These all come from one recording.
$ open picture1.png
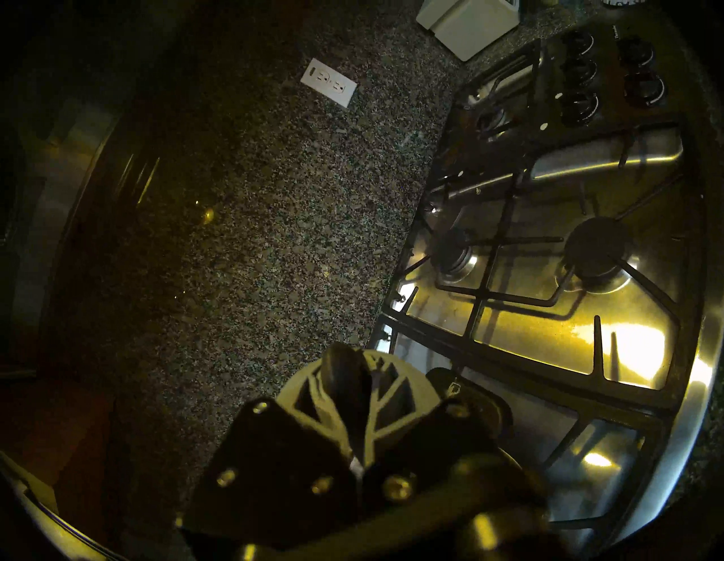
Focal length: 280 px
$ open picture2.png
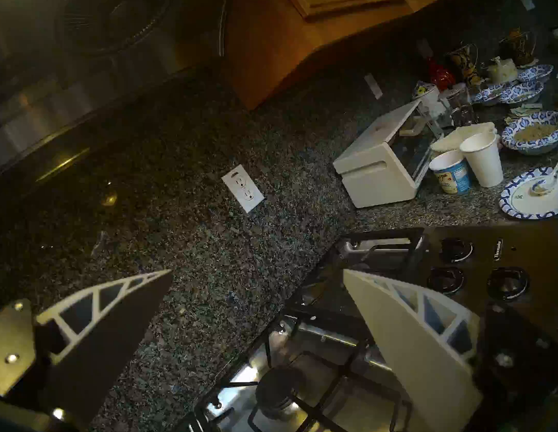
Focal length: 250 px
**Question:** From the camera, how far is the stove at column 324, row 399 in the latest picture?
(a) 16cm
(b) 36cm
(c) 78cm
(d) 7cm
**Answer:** (b)

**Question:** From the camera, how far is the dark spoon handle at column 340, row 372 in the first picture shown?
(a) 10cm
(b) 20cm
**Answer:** (a)

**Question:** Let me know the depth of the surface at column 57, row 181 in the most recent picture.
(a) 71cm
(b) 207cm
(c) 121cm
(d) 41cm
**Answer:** (d)

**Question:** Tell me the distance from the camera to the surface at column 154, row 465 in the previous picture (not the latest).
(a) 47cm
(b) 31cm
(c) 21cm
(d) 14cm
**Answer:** (a)

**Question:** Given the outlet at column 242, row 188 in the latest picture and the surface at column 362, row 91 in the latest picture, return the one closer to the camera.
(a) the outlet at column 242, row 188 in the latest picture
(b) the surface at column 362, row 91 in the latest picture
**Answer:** (a)

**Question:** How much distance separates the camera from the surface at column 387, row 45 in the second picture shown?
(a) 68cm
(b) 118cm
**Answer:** (b)

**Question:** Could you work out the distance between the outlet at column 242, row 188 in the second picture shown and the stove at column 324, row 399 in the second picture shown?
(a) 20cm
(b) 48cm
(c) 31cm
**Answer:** (b)

